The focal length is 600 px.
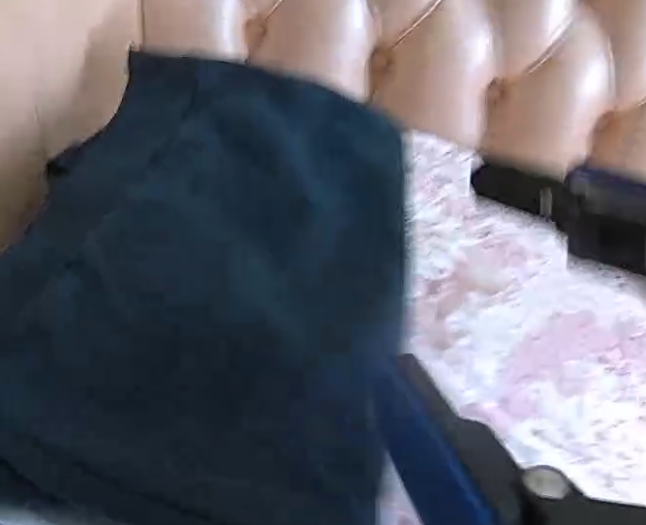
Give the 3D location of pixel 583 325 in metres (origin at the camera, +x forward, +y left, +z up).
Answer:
(0.418, -0.199, -0.049)

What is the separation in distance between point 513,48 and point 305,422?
0.468 m

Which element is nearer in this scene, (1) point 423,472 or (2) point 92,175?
(1) point 423,472

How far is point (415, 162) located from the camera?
0.541 m

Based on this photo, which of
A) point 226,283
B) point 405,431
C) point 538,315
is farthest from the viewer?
point 538,315

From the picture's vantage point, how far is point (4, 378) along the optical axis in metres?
0.201

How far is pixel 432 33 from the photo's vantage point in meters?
0.538

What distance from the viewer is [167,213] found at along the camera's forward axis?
0.950 ft

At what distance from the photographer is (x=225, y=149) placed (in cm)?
34.1

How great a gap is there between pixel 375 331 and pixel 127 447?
12.3 cm

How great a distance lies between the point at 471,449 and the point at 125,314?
0.183m

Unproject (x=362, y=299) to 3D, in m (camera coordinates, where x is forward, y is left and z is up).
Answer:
(0.282, -0.019, -0.017)

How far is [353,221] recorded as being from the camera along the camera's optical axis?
32.3cm

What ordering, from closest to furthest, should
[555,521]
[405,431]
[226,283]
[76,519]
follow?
1. [555,521]
2. [405,431]
3. [76,519]
4. [226,283]

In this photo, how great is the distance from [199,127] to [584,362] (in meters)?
0.307

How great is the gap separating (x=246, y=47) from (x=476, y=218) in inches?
10.39

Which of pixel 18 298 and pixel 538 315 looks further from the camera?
pixel 538 315

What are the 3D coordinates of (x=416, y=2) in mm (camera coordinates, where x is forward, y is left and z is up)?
(518, -98, 236)

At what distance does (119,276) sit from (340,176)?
14.8 cm

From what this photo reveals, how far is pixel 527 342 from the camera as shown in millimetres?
393

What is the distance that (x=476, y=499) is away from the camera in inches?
3.24

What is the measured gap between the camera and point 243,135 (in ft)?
1.151

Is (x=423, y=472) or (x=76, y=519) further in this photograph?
(x=76, y=519)
